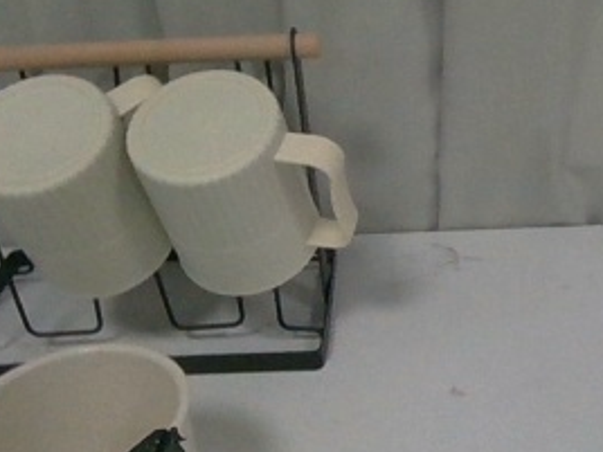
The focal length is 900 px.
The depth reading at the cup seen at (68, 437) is 0.426m.
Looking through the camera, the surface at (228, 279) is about 0.485m away.
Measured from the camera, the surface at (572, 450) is 0.438m away.
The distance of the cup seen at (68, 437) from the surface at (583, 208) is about 0.365m.
